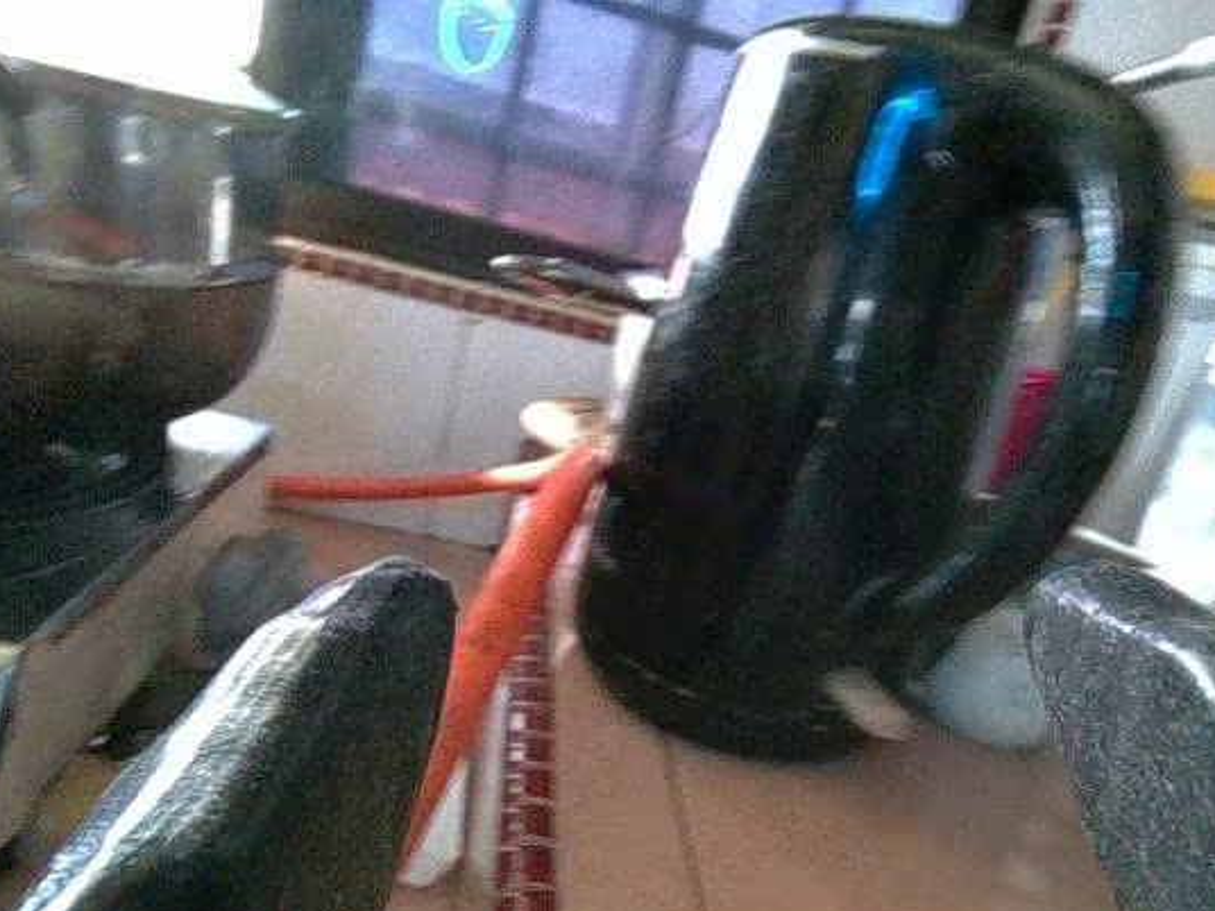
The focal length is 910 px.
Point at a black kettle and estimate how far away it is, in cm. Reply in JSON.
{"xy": [787, 338], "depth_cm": 31.6}
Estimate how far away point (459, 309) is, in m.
0.698
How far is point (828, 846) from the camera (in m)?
0.317
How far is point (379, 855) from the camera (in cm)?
8.1
